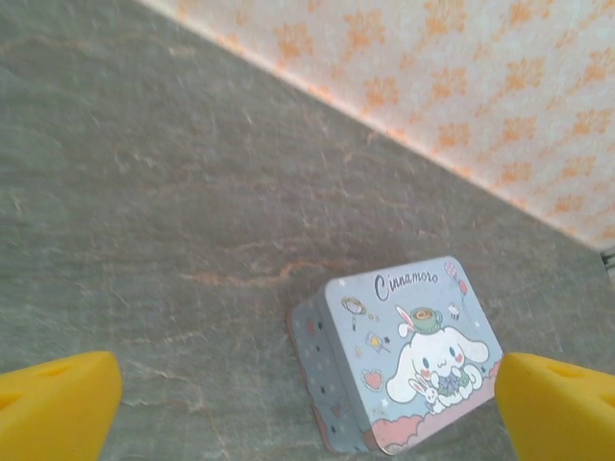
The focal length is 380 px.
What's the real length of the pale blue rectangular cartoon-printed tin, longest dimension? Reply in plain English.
Around 0.183 m long.
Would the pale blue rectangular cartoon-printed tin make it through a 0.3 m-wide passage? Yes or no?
Yes.
